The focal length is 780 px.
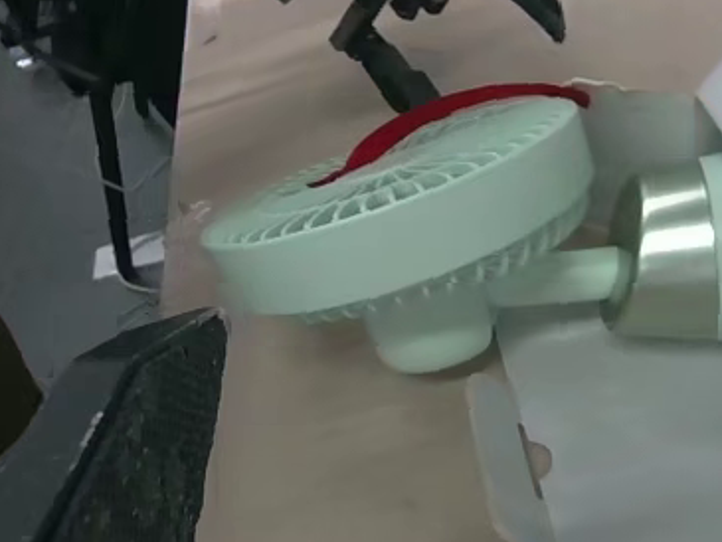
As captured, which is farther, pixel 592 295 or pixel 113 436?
pixel 592 295

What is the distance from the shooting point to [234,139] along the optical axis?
0.454 metres

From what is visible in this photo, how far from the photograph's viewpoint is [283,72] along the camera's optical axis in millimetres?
489

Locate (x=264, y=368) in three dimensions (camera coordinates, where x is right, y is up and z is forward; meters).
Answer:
(-0.041, -0.041, 0.334)

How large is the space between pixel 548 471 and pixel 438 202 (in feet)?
0.347

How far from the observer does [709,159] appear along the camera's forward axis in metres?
0.250

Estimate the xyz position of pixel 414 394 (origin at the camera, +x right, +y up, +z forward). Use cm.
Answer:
(2.1, -4.8, 30.2)

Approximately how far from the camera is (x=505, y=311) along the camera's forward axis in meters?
0.310

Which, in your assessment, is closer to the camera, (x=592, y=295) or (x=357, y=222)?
(x=357, y=222)

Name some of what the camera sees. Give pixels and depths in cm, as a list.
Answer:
- fan (416, 242): 22.9 cm

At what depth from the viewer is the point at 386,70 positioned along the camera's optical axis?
36.7 cm

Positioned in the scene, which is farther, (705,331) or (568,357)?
(568,357)

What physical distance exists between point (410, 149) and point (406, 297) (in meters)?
0.069

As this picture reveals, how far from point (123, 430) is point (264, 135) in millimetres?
390

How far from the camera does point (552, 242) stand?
243 millimetres

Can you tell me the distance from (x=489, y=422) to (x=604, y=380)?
0.045m

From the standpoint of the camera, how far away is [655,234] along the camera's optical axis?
9.57 inches

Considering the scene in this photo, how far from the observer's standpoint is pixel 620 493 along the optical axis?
0.251 m
